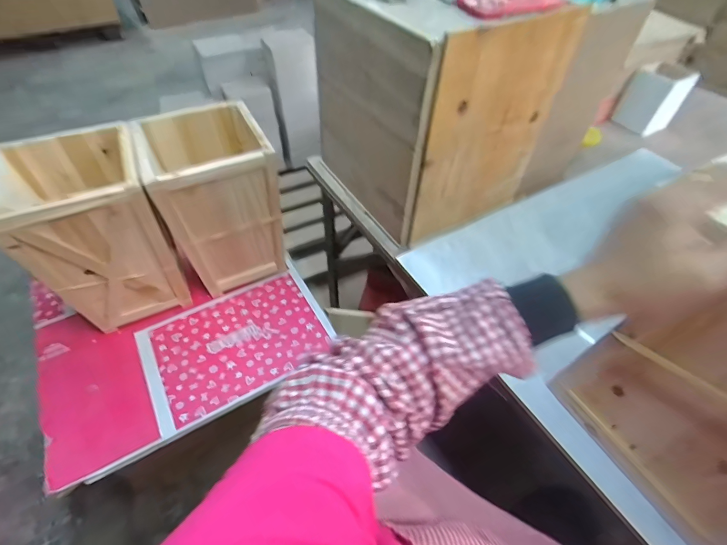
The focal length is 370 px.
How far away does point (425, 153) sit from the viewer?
23.25 inches

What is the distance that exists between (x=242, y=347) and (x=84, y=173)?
511mm

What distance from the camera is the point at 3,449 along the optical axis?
112.9cm

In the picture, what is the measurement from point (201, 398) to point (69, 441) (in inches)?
9.73

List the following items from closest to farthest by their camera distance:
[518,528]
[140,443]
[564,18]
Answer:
[564,18] < [518,528] < [140,443]

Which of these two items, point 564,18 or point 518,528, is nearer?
point 564,18

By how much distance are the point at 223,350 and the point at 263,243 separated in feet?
0.893

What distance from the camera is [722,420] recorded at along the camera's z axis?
36.3 centimetres

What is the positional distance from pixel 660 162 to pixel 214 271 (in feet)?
3.644

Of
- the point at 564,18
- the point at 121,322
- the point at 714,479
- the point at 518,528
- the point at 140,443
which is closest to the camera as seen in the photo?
the point at 714,479

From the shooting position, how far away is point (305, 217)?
5.014 feet

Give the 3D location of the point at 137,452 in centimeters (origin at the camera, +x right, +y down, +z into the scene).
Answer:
(-44.2, 35.2, 73.3)

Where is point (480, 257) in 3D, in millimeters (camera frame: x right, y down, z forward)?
(231, -31, 742)

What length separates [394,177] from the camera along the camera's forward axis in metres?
0.661

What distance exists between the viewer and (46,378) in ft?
2.701

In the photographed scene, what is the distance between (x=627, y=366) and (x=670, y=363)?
0.054 m

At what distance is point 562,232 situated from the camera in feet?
2.612

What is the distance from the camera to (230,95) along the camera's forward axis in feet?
5.293

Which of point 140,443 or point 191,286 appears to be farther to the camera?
point 191,286

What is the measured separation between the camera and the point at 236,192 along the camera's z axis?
77.5cm

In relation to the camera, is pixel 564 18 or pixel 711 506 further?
pixel 564 18

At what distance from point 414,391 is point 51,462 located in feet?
2.636

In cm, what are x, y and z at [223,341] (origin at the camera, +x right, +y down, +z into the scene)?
(-33.2, 16.5, 89.3)
